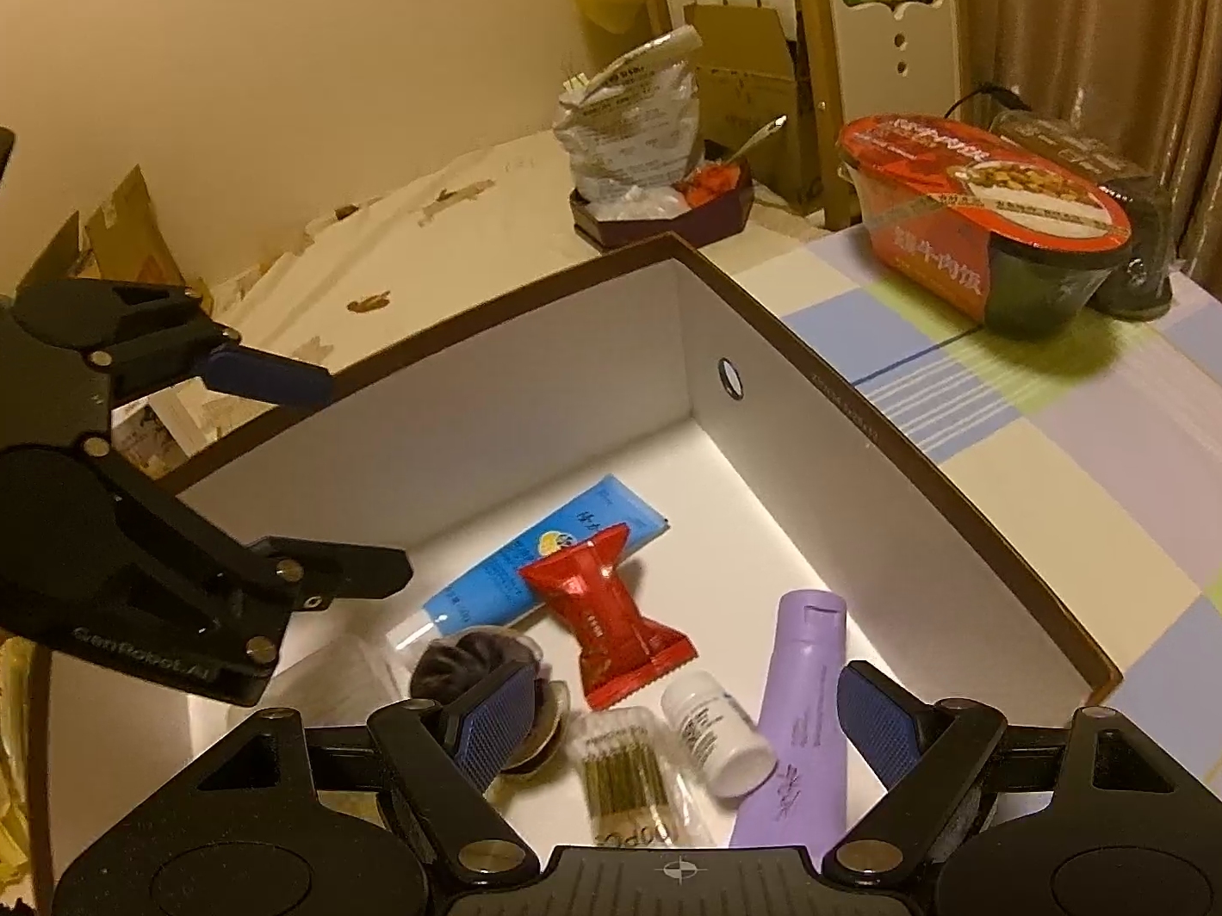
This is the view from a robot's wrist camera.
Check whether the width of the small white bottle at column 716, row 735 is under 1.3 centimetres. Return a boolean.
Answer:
false
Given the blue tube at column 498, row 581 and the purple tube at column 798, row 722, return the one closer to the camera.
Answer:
The closer one is the purple tube.
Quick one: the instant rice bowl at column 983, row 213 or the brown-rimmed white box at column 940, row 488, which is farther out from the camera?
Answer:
Farther: the instant rice bowl
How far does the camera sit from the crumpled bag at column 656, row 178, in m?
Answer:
Its depth is about 0.974 metres.
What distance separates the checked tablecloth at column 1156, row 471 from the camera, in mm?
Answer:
Estimated at 290 millimetres.
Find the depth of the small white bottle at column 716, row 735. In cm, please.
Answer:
21.5 centimetres, roughly.
